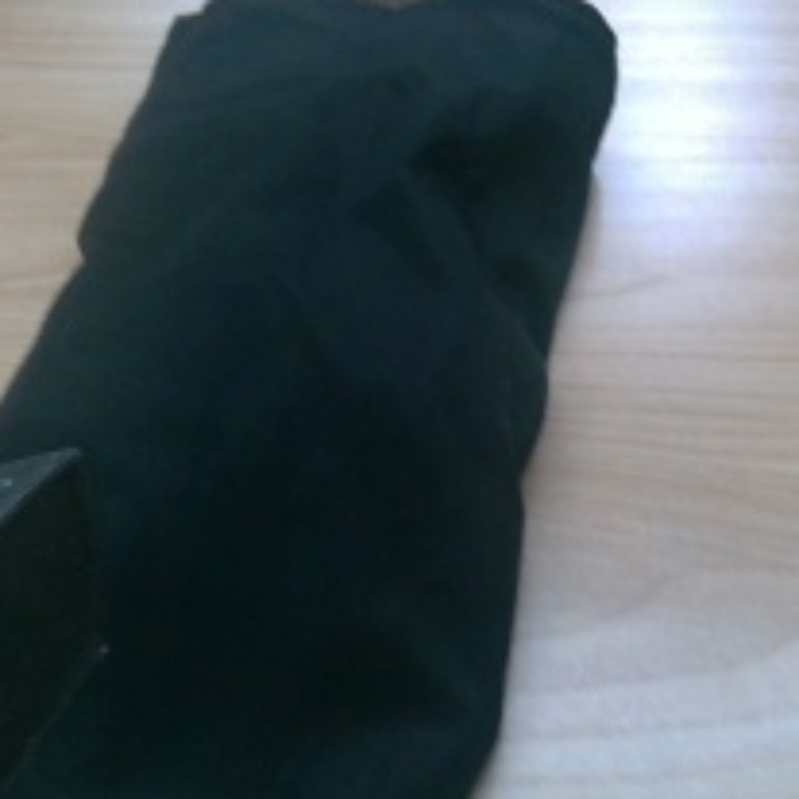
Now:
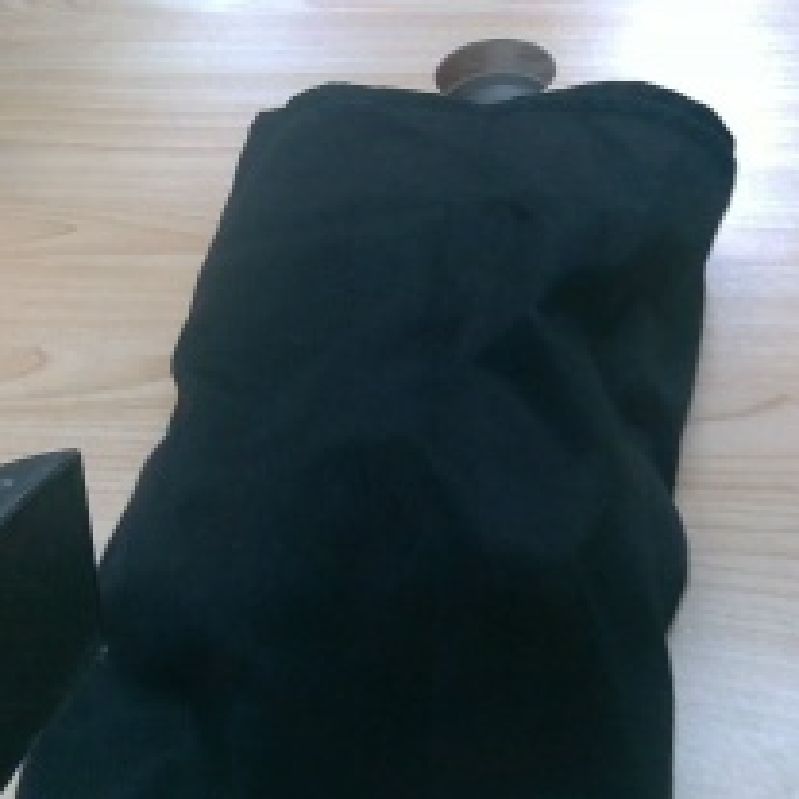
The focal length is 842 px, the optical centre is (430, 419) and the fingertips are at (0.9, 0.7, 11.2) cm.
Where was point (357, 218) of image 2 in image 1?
[253, 96]
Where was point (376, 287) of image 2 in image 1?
[263, 152]
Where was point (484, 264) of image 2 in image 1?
[363, 131]
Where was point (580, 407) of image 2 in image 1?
[444, 255]
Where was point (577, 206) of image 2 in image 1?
[452, 83]
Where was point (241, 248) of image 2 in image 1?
[150, 127]
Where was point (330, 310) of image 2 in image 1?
[220, 173]
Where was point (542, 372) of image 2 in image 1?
[409, 223]
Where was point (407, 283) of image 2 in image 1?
[292, 147]
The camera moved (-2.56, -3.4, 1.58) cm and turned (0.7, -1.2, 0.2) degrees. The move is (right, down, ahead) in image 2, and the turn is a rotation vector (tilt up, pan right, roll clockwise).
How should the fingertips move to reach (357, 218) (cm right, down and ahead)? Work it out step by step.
In image 1: (253, 96)
Lens distortion: small
Corrected for the turn = (253, 96) rotated by (-0.7, 1.2, -0.2) degrees = (271, 110)
Shift in y = 110 - 218 = -108 px
Pixels from centre = 110 - 419 = -309 px
Depth = (focal length × move down - pixels from centre × move ahead) / shift = (842 × (-3.4) - (-309) × 1.58) / (-108) = (-2862.8 - (-488.22)) / (-108) = -2374.58 / (-108) = 22.0 cm
Right of the camera = (x - centre x) × depth / focal length = (357 - 430) × 22.0 / 842 = -1.9 cm
Down from the camera = (y - centre y) × depth / focal length = (218 - 419) × 22.0 / 842 = -5.3 cm
Offset = (right, down, depth) - fingertips = (-1.9, -5.3, 22.0) - (0.9, 0.7, 11.2) = (-2.8, -6.0, 10.8) cm
If I closed now, would that point be between the fingertips? no
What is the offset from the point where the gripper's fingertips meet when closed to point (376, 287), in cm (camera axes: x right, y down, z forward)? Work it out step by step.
In image 1: (263, 152)
Lens distortion: small
Corrected for the turn = (263, 152) rotated by (-0.7, 1.2, -0.2) degrees = (281, 165)
Shift in y = 165 - 287 = -122 px
Pixels from centre = 165 - 419 = -254 px
Depth = (focal length × move down - pixels from centre × move ahead) / shift = (842 × (-3.4) - (-254) × 1.58) / (-122) = (-2862.8 - (-401.32)) / (-122) = -2461.48 / (-122) = 20.2 cm
Right of the camera = (x - centre x) × depth / focal length = (376 - 430) × 20.2 / 842 = -1.3 cm
Down from the camera = (y - centre y) × depth / focal length = (287 - 419) × 20.2 / 842 = -3.2 cm
Offset = (right, down, depth) - fingertips = (-1.3, -3.2, 20.2) - (0.9, 0.7, 11.2) = (-2.2, -3.9, 9.0) cm
If I closed now, would that point be between the fingertips? no
